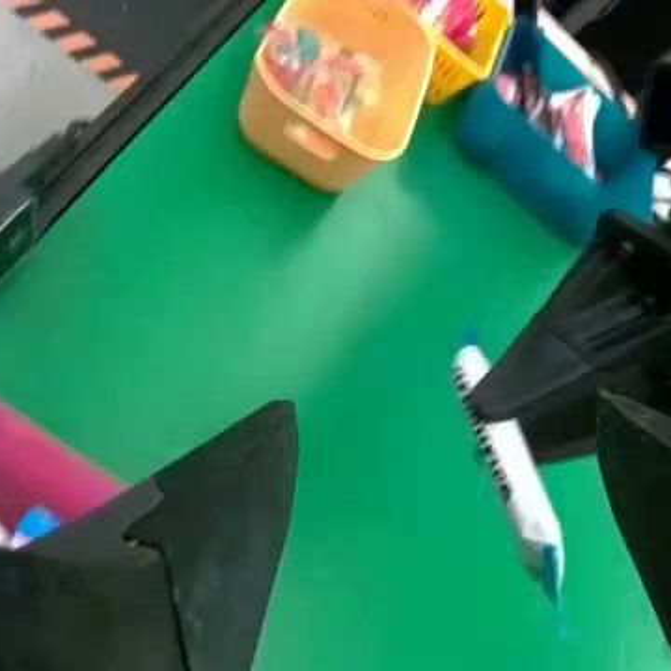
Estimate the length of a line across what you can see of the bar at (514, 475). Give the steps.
Actual size ≈ 1.3 cm
Edges: (494, 484), (537, 466)
Size in the image = √((537 − 494)² + (484 − 466)²) = 47 px
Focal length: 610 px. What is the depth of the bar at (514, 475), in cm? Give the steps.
Depth = focal length × actual size ÷ size in the image = 610 × 1.3 ÷ 47 = 16.9 cm
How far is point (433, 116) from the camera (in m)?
0.513
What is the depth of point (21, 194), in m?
0.247
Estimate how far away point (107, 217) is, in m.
0.322
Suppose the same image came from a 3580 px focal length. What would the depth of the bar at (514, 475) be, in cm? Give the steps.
Depth = focal length × actual size ÷ size in the image = 3580 × 1.3 ÷ 47 = 99.0 cm
